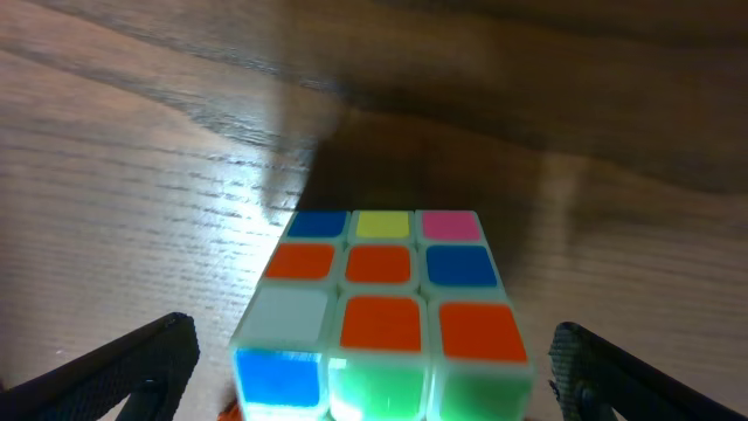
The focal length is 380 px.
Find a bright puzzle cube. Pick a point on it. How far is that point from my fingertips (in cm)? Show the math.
Where the fingertips would meet: at (369, 348), depth ≈ 9.5 cm
Bright puzzle cube: at (380, 367), depth ≈ 6.8 cm
Forward = object depth - fingertip depth = 6.8 - 9.5 = -2.7 cm
Right of the fingertips ≈ 0.2 cm
Down from the fingertips ≈ -0.6 cm
Distance = √(forward² + right² + down²) = √((-2.7)² + 0.2² + (-0.6)²) = 2.8 cm
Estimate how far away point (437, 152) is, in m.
0.11
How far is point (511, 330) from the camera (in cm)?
7.3
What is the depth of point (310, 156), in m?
0.11
